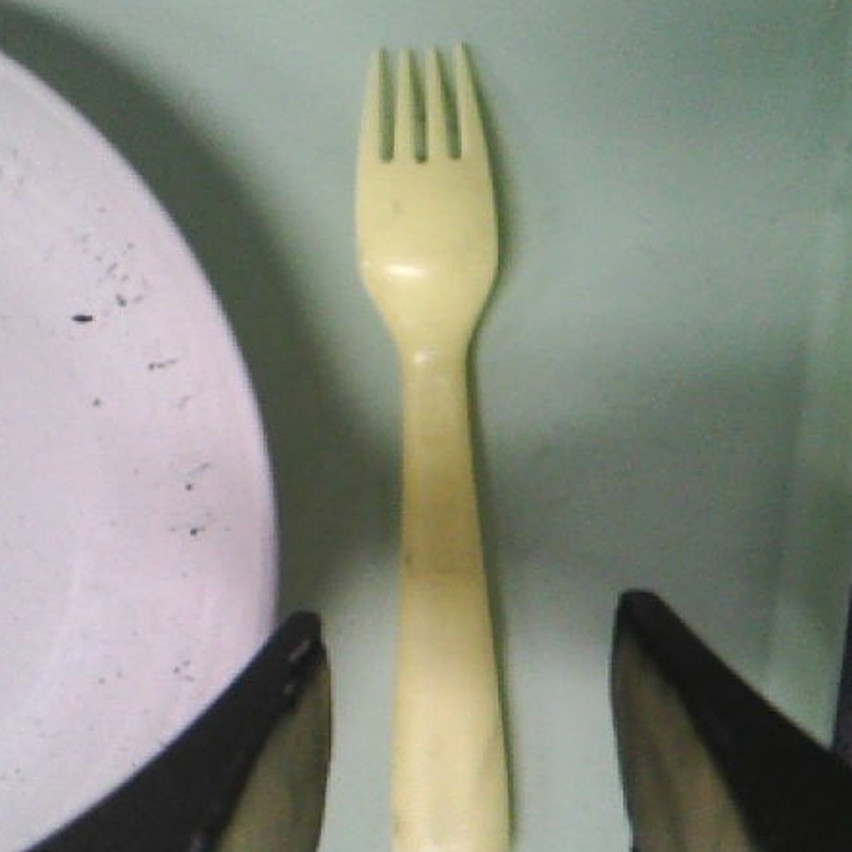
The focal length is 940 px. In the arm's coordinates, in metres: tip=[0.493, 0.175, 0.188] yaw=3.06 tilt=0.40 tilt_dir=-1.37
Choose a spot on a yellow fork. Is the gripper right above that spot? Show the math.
Yellow fork: pixel (433, 477)
Going straight down, the gripper lands at: (523, 590)
Error right in the image ≈ -0.015 m
Error up in the image ≈ 0.023 m
Image right, in the arm's axes = (cos(yaw), sin(yaw)) = (cos(3.06), sin(3.06)) = (-0.997, 0.082)
Image up, in the arm's axes = (-sin(yaw), cos(yaw)) = (-0.082, -0.997)
Move = error right · image right + error up · image up = -0.015 · (-0.997, 0.082) + 0.023 · (-0.082, -0.997) = (0.013, -0.024) m
New position = tip + move = (0.493, 0.175) + (0.013, -0.024) = (0.506, 0.151) m
Distance to move = √(0.013² + (-0.024)²) = 0.027 m
Lined up (within 0.02 m)? 0.027 ≥ 0.02, so no
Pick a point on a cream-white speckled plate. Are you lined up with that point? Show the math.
Cream-white speckled plate: pixel (27, 477)
Going straight down, the gripper lands at: (523, 590)
Error right in the image ≈ -0.092 m
Error up in the image ≈ 0.025 m
Image right, in the arm's axes = (cos(yaw), sin(yaw)) = (cos(3.06), sin(3.06)) = (-0.997, 0.082)
Image up, in the arm's axes = (-sin(yaw), cos(yaw)) = (-0.082, -0.997)
Move = error right · image right + error up · image up = -0.092 · (-0.997, 0.082) + 0.025 · (-0.082, -0.997) = (0.090, -0.032) m
New position = tip + move = (0.493, 0.175) + (0.090, -0.032) = (0.583, 0.143) m
Distance to move = √(0.090² + (-0.032)²) = 0.096 m
Lined up (within 0.02 m)? 0.096 ≥ 0.02, so no
